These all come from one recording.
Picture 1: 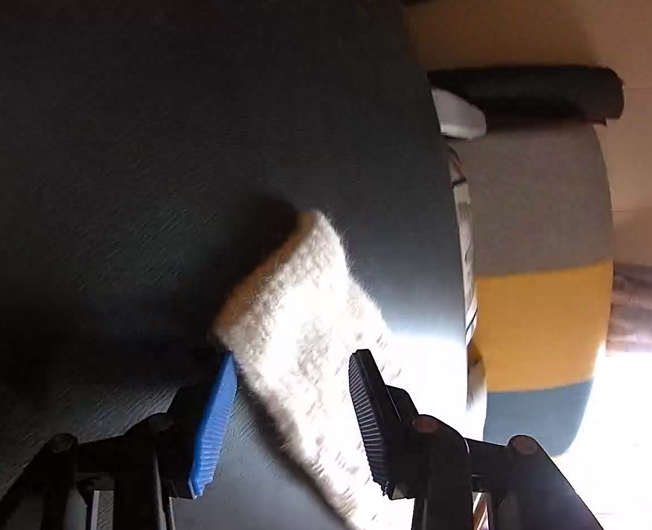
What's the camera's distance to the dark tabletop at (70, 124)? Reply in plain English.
Depth: 2.5 inches.
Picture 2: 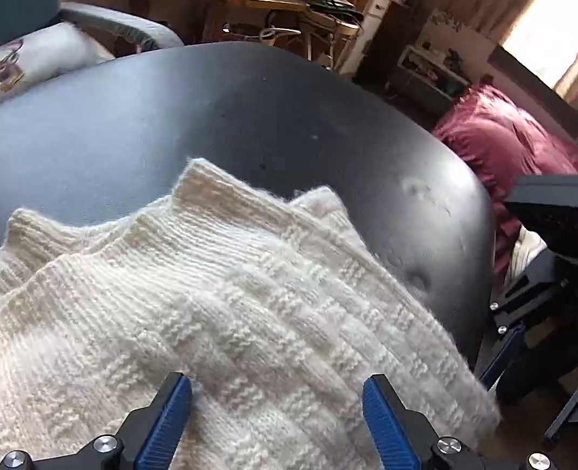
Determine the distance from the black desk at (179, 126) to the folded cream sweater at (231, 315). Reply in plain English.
About 9.7 inches, straight-line.
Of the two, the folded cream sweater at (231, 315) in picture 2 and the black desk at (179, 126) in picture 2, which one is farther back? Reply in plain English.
The black desk.
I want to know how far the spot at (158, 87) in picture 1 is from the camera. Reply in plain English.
The spot at (158, 87) in picture 1 sits about 3.4 inches away.
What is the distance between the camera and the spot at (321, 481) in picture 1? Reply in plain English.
Maybe 5.9 inches.
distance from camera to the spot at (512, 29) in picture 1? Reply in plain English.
It's about 29.9 inches away.
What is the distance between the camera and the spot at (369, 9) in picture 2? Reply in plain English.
65.1 inches or so.
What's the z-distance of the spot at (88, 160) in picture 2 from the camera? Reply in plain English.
Depth: 9.7 inches.
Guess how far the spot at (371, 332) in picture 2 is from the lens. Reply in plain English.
Around 5.9 inches.
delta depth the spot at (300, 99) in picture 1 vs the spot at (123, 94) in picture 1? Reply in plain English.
The spot at (300, 99) in picture 1 is 2.7 inches farther back.
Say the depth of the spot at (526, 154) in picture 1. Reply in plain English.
Looks like 29.2 inches.
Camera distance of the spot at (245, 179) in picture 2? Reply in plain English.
The camera is 11.3 inches from the spot at (245, 179) in picture 2.
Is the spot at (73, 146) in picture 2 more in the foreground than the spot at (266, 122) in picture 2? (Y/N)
Y
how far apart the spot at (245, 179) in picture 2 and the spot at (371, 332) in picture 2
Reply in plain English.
It's about 7.3 inches.
